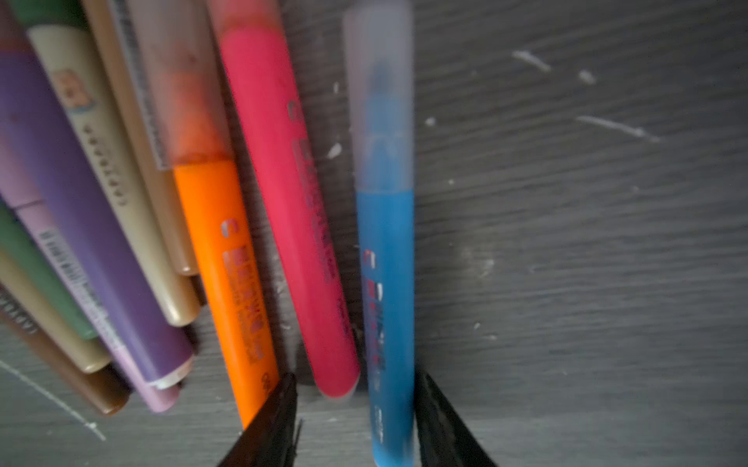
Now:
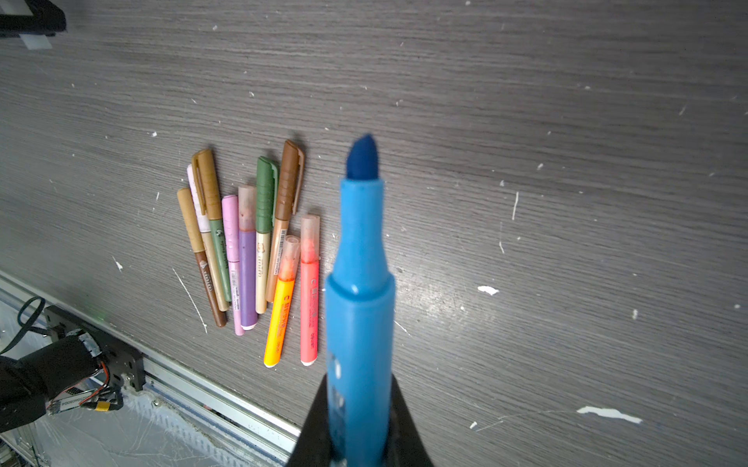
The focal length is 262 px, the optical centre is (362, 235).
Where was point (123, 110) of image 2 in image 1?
out of view
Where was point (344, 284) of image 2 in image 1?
moved
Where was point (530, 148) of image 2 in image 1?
out of view
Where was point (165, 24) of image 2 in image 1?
out of view
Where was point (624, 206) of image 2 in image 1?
out of view
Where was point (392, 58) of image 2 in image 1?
out of view
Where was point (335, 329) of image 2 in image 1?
moved
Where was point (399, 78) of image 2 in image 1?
out of view
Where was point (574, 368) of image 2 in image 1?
out of view
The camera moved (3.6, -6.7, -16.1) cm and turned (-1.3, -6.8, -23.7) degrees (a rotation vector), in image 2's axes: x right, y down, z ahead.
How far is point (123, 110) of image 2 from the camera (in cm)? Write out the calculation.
Same point in image 1: out of view, so can't triangulate
Depth by eye ≈ 26.6 cm
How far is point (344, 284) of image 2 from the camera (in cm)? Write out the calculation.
Same point in image 1: it moved, so can't triangulate
Depth by eye ≈ 6.1 cm
